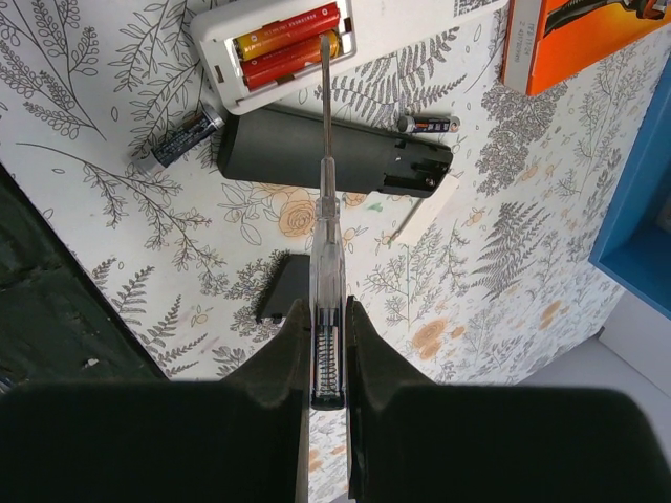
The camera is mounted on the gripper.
- What's the distance to the spot at (93, 281) from the camera position?
[a] 11.1 centimeters [b] 20.8 centimeters
- b
- How long would a straight line from the spot at (604, 353) to the spot at (98, 180) be?
[a] 98.2 centimeters [b] 149.2 centimeters [c] 64.6 centimeters [d] 226.6 centimeters
- a
- The spot at (40, 23) closer than 20 centimeters to the lens?
[a] No [b] Yes
- b
- Which object has the greater depth, the spot at (98, 180) or the spot at (604, 353)?
[a] the spot at (98, 180) [b] the spot at (604, 353)
- b
- Distance of the spot at (524, 240) from the lens?
[a] 41.7 centimeters [b] 101.4 centimeters [c] 158.3 centimeters [d] 65.0 centimeters
- a
- Can you tell me whether the spot at (283, 24) or the spot at (393, 69) is closer to the camera?
[a] the spot at (283, 24) [b] the spot at (393, 69)
- a
- Estimate the true distance between the spot at (524, 240) and the spot at (393, 69).
[a] 12.6 centimeters [b] 27.0 centimeters
- b
